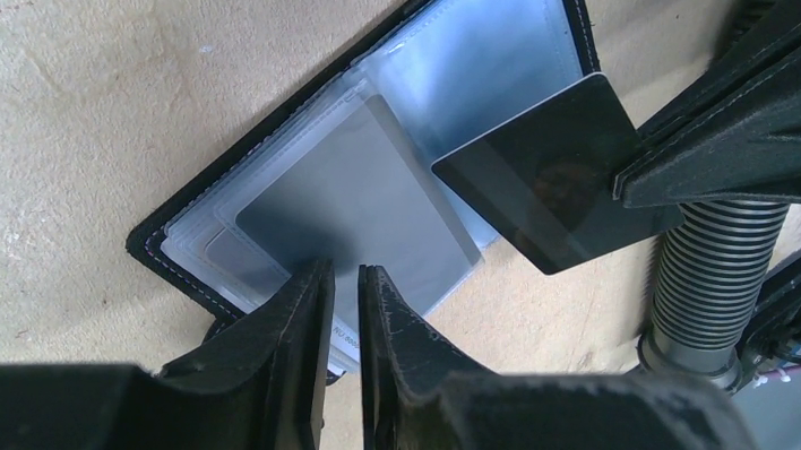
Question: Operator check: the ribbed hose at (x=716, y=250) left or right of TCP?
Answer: Right

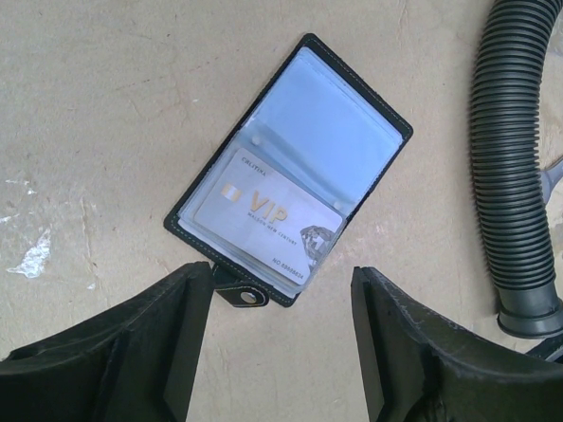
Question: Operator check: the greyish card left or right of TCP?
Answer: Left

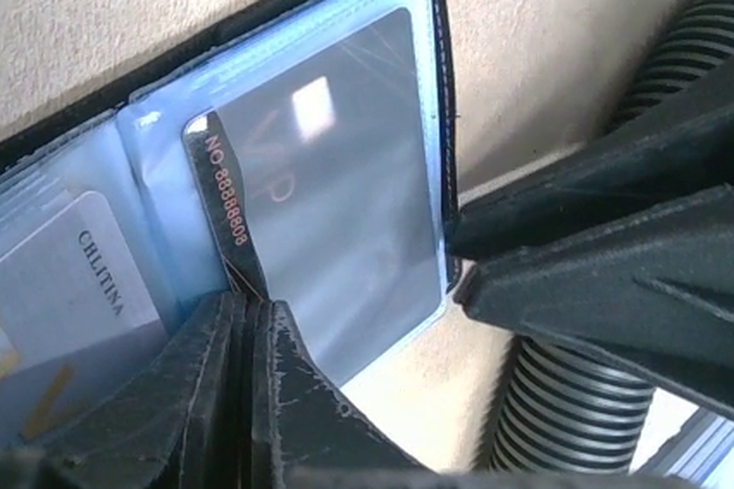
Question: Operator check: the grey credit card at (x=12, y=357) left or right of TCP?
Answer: Left

